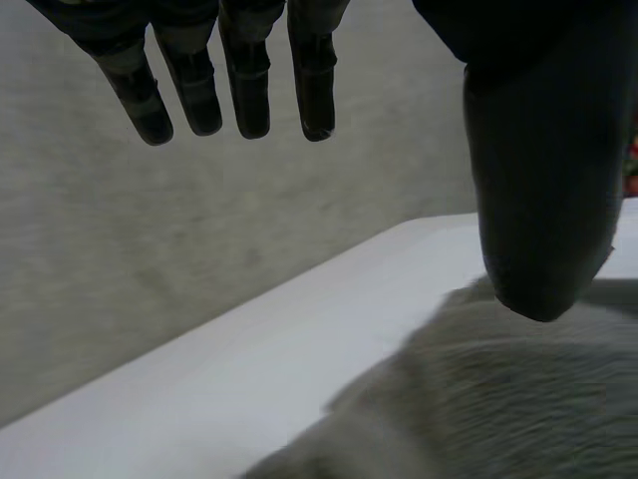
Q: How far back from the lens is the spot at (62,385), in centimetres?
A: 53.0 centimetres
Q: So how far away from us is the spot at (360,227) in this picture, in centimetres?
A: 89.3 centimetres
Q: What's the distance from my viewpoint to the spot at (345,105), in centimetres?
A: 87.1 centimetres
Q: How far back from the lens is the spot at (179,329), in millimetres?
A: 632 millimetres
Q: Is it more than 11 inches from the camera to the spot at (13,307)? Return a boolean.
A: True
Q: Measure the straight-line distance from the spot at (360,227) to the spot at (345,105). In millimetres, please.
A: 274 millimetres
